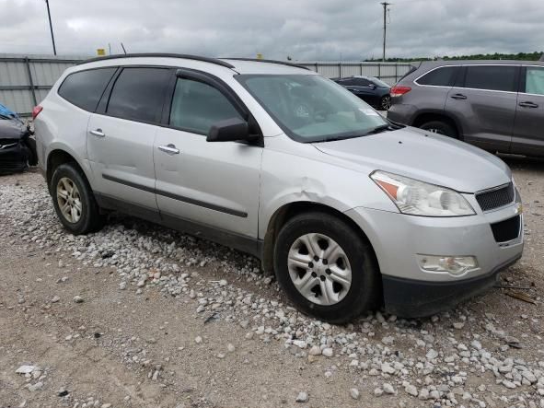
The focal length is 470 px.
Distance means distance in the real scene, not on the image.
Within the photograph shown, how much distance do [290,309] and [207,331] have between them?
615 millimetres

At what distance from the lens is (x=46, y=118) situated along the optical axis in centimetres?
500

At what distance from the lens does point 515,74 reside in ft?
24.1

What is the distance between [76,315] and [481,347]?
9.24 ft

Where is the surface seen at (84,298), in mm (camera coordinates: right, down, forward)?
(-1473, 744, 3711)

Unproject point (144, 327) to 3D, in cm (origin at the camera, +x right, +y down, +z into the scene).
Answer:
(-89, 86, 329)

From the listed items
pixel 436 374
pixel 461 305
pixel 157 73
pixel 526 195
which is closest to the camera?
pixel 436 374

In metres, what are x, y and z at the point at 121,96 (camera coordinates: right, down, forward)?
(-1.41, -1.01, 4.41)

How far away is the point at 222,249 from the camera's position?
449 cm

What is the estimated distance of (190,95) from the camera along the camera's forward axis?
389 centimetres

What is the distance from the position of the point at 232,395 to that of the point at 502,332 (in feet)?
6.07

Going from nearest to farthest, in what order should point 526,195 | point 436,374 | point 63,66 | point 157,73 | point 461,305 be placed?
point 436,374 → point 461,305 → point 157,73 → point 526,195 → point 63,66

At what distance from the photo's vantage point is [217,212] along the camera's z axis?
3.61 m

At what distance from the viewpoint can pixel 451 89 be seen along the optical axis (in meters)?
7.76

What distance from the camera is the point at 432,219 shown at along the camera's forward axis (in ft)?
8.96

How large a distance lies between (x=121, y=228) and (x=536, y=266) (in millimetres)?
4065

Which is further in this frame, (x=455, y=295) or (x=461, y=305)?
(x=461, y=305)

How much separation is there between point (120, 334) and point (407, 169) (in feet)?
7.23

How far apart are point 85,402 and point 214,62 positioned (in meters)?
2.64

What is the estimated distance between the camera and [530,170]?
763 centimetres

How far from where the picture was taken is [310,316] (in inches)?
129

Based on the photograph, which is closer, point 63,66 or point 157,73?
point 157,73

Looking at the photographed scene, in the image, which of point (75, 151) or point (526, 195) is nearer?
point (75, 151)
